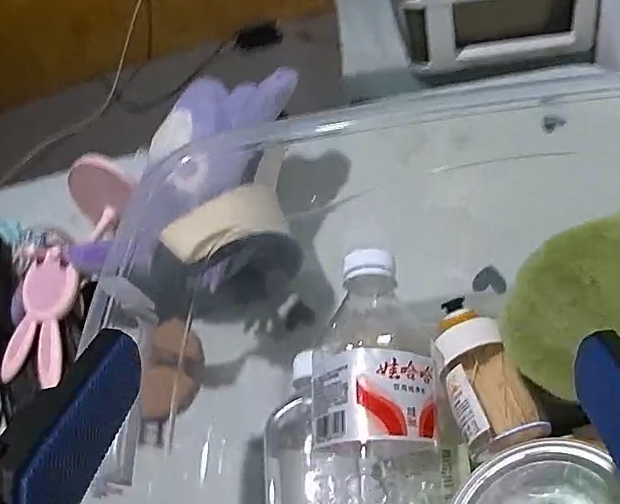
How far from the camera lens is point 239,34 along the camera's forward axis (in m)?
1.028

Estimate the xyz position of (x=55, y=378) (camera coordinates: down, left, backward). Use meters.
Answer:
(0.114, 0.220, -0.399)

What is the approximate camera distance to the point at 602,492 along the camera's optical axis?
172 mm

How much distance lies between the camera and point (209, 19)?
1.059 m

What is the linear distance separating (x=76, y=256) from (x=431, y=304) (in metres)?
0.302

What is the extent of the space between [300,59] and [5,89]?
86.5 cm

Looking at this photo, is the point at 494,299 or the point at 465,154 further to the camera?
the point at 465,154

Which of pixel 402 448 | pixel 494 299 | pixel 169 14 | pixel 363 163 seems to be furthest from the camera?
pixel 169 14

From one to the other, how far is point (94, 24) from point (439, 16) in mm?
914

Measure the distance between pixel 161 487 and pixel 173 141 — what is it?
11.47 inches

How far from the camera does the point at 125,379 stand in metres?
0.107

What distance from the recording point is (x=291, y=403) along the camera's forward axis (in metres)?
0.382

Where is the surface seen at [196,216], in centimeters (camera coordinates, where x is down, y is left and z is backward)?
(-2.2, 7.2, -32.2)

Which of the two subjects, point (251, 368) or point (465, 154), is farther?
point (465, 154)

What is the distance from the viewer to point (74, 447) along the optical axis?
8.4cm

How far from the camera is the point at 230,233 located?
32.2 cm

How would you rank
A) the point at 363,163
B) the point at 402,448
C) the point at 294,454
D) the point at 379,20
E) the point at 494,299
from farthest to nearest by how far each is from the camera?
1. the point at 379,20
2. the point at 363,163
3. the point at 494,299
4. the point at 294,454
5. the point at 402,448

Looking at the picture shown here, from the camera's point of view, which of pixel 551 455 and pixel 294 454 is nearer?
pixel 551 455

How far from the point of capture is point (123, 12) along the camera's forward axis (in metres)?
1.039

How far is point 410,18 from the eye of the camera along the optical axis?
509 mm

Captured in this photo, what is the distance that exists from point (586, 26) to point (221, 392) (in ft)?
1.787

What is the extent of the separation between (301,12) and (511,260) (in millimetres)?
853

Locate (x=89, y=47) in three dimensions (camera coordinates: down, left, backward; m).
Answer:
(-0.479, 0.551, -1.108)
